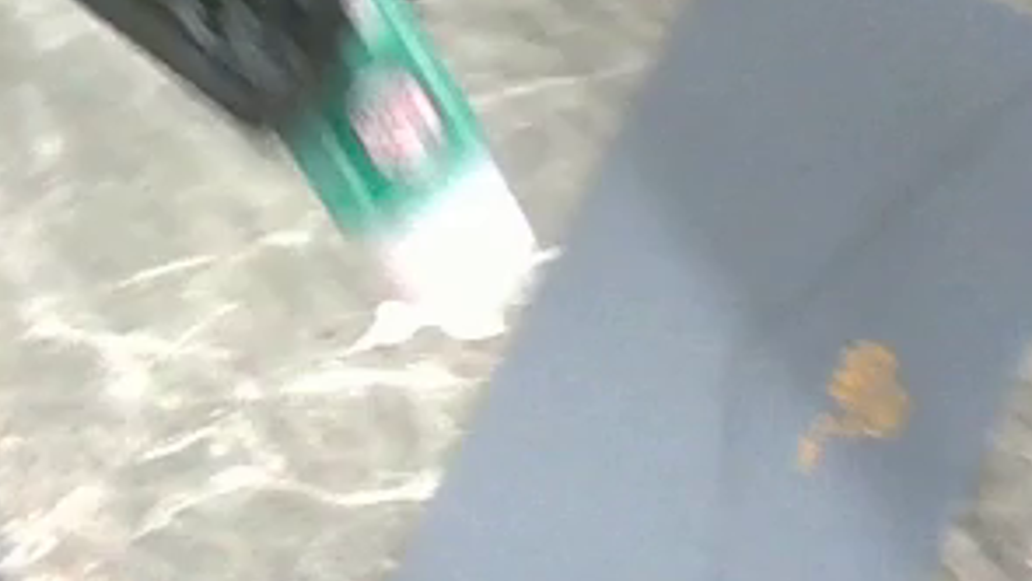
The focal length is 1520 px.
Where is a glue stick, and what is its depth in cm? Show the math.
Pixel: (393, 155)
Endpoints: (313, 184), (464, 95)
Apparent size = √((464 - 313)² + (184 - 95)²) = 175 px
Real size ≈ 2.0 cm
Distance = focal length × real size / apparent size = 1520 × 2.0 / 175 = 17.4 cm
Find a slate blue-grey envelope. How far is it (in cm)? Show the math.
Pixel: (795, 302)
Endpoints: (538, 285), (966, 495)
Apparent size = √((966 - 538)² + (495 - 285)²) = 477 px
Real size ≈ 11.2 cm
Distance = focal length × real size / apparent size = 1520 × 11.2 / 477 = 35.7 cm
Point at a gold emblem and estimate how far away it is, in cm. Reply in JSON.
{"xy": [865, 414], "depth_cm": 35.8}
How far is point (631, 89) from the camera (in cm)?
37.2
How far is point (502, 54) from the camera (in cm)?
37.3
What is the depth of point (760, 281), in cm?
36.3
